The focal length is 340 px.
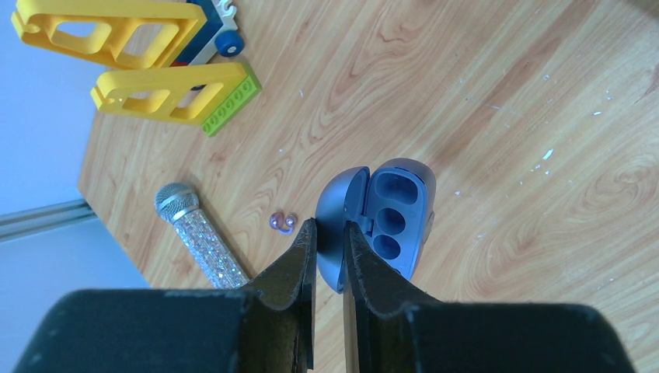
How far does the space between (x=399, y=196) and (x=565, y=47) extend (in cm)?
17.8

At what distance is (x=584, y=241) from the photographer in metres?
0.241

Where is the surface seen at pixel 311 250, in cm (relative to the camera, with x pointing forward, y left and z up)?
(10.6, 0.8, -1.9)

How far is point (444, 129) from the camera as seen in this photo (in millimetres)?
273

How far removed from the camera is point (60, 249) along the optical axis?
1.863 ft

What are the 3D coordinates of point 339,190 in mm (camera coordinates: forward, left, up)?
(143, -2, 0)

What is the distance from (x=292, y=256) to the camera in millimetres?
100

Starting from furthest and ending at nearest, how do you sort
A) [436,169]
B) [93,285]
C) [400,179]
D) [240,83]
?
[93,285]
[240,83]
[436,169]
[400,179]

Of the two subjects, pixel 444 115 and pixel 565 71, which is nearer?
pixel 565 71

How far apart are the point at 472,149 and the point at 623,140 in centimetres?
9.4

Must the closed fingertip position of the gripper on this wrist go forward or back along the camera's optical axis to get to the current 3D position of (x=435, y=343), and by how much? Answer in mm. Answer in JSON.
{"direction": "back", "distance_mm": 118}

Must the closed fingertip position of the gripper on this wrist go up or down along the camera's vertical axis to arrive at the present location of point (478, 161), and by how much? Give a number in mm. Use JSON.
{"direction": "up", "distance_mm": 40}

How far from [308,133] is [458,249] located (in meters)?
0.178

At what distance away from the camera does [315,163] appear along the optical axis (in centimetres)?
34.1

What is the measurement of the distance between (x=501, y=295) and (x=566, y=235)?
0.070 m

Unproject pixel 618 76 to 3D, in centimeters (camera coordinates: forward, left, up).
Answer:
(21.4, -18.2, 7.3)

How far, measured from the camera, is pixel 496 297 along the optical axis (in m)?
0.280

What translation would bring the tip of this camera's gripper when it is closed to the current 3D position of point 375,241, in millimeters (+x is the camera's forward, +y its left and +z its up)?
(9, -20, -7)

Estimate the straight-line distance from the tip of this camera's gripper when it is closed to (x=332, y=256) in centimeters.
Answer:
1.2

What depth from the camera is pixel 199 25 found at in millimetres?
309

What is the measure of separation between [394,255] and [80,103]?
21.74 inches

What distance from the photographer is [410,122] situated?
28.5 cm

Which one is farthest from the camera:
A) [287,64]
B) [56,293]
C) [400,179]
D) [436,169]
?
[56,293]

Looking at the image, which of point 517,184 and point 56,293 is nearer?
point 517,184

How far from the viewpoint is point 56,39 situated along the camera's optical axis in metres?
0.253

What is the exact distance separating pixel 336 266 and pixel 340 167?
190 mm

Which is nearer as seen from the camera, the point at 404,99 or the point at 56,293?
the point at 404,99
